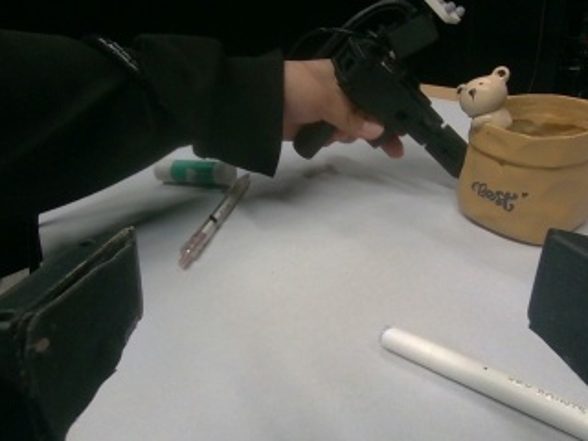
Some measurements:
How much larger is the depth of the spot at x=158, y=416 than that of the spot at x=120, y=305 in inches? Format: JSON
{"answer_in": 4.9}

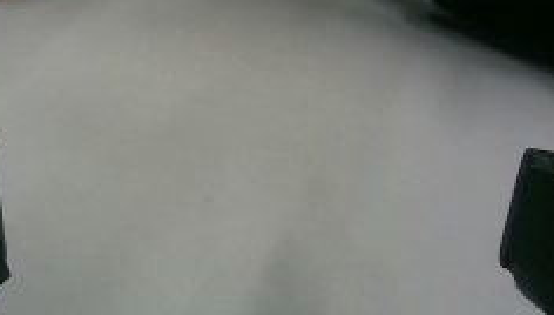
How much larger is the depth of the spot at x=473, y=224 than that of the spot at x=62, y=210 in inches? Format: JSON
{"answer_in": 2.0}

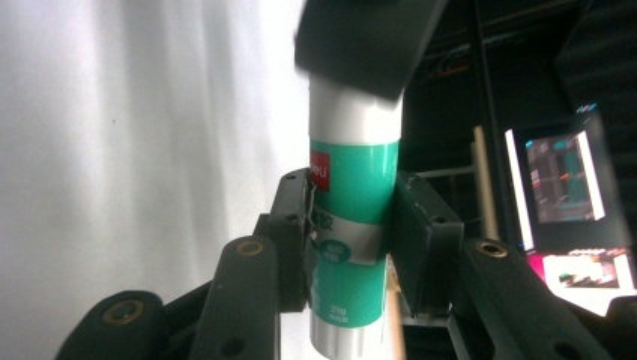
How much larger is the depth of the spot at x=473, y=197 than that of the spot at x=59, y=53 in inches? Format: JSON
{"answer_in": 58.4}

